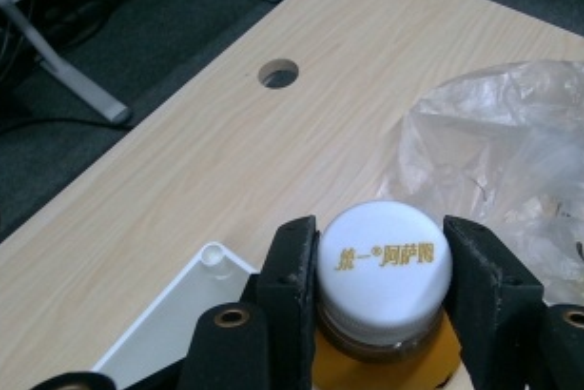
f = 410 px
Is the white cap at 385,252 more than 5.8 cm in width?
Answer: no
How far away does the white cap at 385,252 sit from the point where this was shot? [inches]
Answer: 3.4 in
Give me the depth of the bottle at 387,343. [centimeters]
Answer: 8.5 cm
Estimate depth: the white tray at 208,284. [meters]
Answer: 0.333 m
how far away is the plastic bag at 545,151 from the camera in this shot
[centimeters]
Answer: 38.5 cm
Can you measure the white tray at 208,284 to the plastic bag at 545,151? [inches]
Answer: 12.7 in
